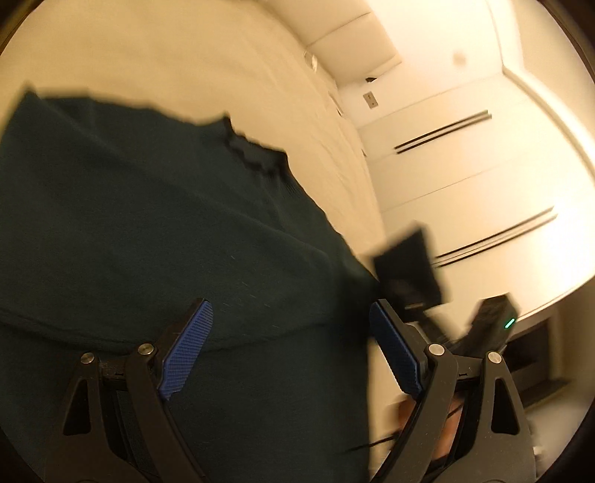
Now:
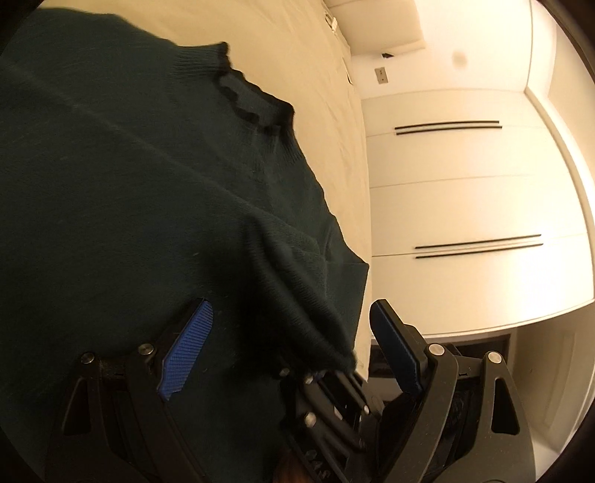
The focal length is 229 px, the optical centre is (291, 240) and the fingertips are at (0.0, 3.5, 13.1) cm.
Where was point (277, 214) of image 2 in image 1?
[289, 233]
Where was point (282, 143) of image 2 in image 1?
[283, 180]
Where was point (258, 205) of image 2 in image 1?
[271, 226]
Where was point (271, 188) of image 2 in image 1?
[280, 215]
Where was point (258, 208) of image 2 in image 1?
[271, 228]
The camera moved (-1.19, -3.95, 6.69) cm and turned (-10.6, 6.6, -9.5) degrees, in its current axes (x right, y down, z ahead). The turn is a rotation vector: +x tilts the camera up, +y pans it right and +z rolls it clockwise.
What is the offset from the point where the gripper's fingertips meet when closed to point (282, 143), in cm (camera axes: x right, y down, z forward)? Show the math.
In image 1: (283, 180)
Lens distortion: too large to triangulate
Depth by eye ≈ 19.9 cm
Right of the camera ≈ -0.8 cm
Down from the camera ≈ -9.1 cm
From the fingertips = (right, down, depth) − fingertips = (-0.8, -9.1, 19.9) − (0.0, 3.5, 13.1) = (-0.8, -12.6, 6.8) cm
Between the fingers? no
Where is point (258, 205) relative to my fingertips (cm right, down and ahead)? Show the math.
In image 1: (271, 226)
Lens distortion: small
With the camera's turn undone = (271, 226) rotated by (10.6, -6.6, 9.5) degrees = (249, 176)
Shift in y = 176 − 205 = -29 px
Pixels from centre = 176 − 240 = -64 px
Depth = (focal length × move down − pixels from centre × move ahead) ÷ shift = (229 × (-3.95) − (-64) × 6.69) ÷ (-29) = (-904.55 − (-428.16)) ÷ (-29) = -476.39 ÷ (-29) = 16.4 cm
Right of the camera = (x − centre x) × depth ÷ focal length = (258 − 291) × 16.4 ÷ 229 = -2.4 cm
Down from the camera = (y − centre y) × depth ÷ focal length = (205 − 240) × 16.4 ÷ 229 = -2.5 cm
From the fingertips = (right, down, depth) − fingertips = (-2.4, -2.5, 16.4) − (0.0, 3.5, 13.1) = (-2.4, -6.0, 3.3) cm
Between the fingers? no
